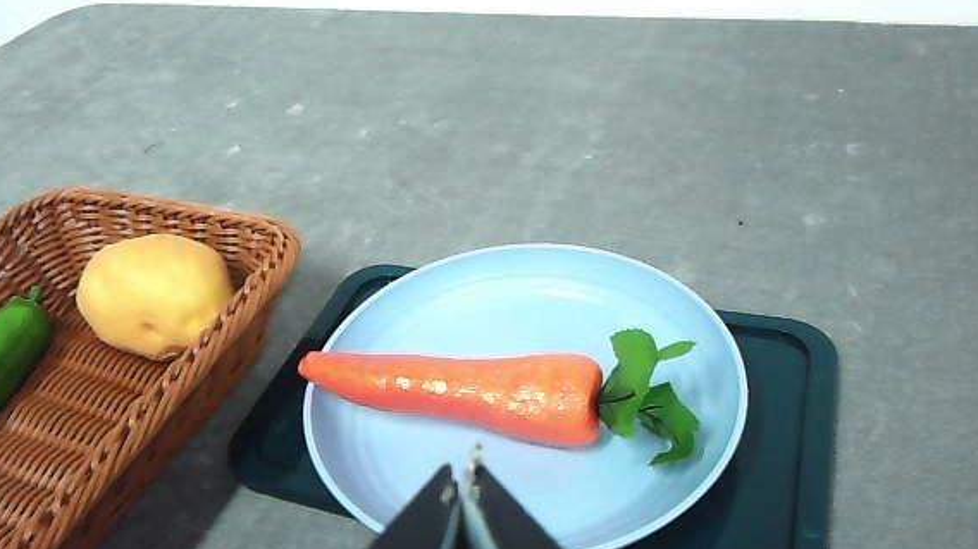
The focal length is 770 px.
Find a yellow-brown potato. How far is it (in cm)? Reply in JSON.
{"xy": [155, 291], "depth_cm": 38.6}
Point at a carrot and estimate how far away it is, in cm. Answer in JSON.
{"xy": [457, 393], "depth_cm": 34.3}
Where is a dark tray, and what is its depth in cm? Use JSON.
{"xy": [768, 491], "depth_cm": 32.9}
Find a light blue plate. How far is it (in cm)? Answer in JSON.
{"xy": [395, 455], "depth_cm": 36.4}
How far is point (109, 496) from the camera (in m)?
0.329
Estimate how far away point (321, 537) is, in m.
0.348
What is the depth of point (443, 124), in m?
0.609
